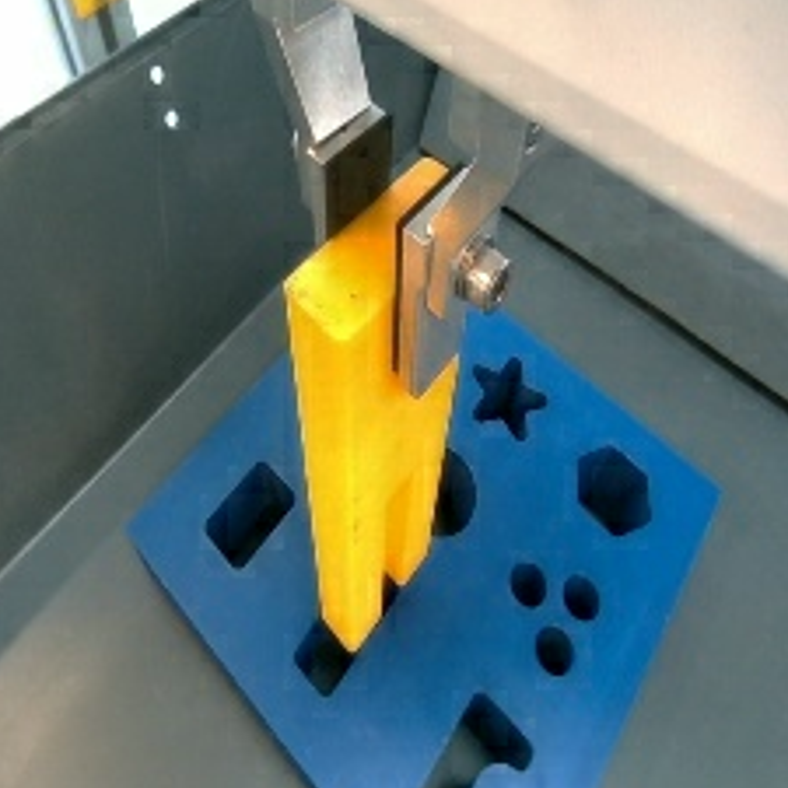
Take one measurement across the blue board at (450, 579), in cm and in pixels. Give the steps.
Actual span ≈ 22.7 cm
Edges: (292, 754), (610, 404)
Apparent span = sqrt((610 - 292)^2 + (754 - 404)^2) = 473 px
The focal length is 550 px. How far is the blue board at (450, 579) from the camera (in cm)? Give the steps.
Distance from the camera = focal length * actual span / apparent span = 550 * 22.7 / 473 = 26.4 cm
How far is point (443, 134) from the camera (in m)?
0.47
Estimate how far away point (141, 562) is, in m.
0.32
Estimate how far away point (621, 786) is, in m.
0.28
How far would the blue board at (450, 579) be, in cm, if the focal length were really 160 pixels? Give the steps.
Distance from the camera = focal length * actual span / apparent span = 160 * 22.7 / 473 = 7.7 cm
